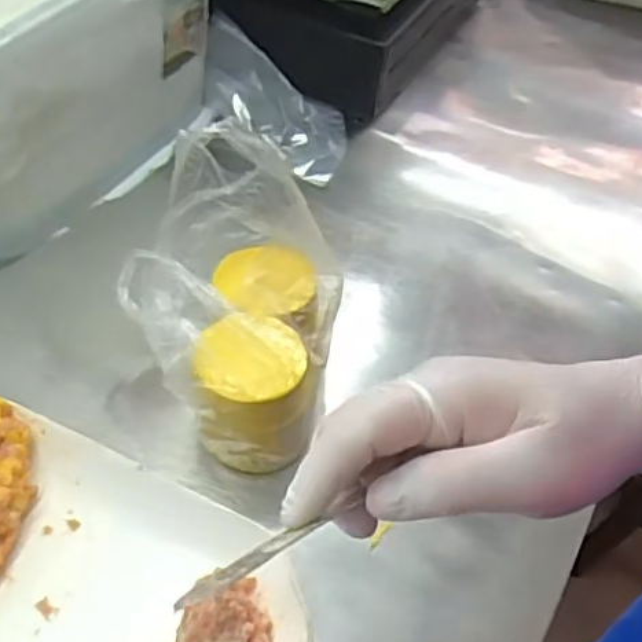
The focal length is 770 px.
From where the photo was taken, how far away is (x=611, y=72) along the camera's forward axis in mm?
1049

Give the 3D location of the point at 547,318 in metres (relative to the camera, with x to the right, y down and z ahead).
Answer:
(0.190, 0.000, 0.678)

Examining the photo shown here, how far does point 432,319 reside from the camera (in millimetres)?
663

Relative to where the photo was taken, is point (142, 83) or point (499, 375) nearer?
point (499, 375)

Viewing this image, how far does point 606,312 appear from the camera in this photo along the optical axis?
687 millimetres

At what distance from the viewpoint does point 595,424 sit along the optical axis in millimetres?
265

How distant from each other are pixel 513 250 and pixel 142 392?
0.364 meters

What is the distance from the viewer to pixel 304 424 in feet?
1.764

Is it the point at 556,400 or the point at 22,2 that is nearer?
the point at 556,400

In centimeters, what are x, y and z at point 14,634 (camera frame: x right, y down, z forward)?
(-18.4, 18.8, 43.7)

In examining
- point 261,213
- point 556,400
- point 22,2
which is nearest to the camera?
point 556,400

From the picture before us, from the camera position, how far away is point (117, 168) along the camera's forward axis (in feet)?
2.399

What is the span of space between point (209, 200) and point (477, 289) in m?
0.263

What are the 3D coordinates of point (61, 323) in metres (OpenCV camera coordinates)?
(-0.215, 0.003, 0.627)

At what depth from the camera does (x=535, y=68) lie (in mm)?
1021

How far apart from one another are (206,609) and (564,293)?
1.417 feet

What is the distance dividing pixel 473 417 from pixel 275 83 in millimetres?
607

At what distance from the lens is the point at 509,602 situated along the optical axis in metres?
0.478

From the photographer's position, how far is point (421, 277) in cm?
70.2

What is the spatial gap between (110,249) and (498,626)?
448 millimetres

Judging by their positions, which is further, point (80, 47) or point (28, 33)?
point (80, 47)

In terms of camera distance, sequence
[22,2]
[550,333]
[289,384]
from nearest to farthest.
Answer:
[289,384]
[550,333]
[22,2]

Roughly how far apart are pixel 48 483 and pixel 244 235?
0.240 meters
